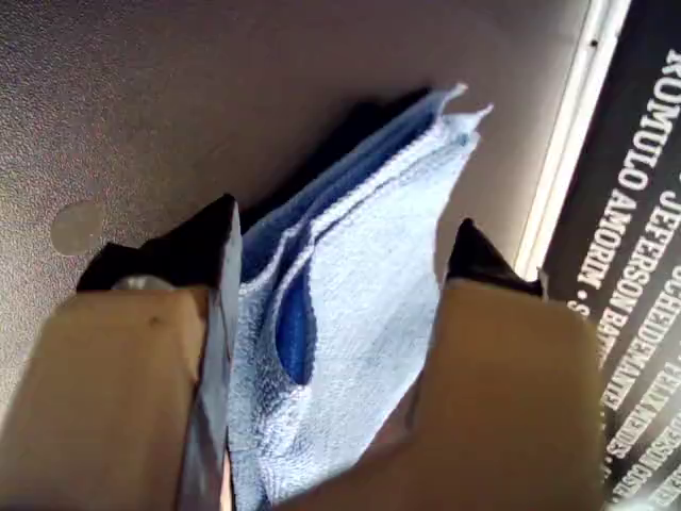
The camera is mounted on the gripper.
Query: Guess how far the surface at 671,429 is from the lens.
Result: 30.1 in.
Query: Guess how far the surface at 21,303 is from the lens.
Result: 5.2 in.
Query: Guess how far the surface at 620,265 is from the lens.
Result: 25.4 in.
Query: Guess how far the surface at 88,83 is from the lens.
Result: 4.7 in.
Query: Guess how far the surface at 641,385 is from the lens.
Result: 29.4 in.
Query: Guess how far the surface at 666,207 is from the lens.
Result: 22.3 in.
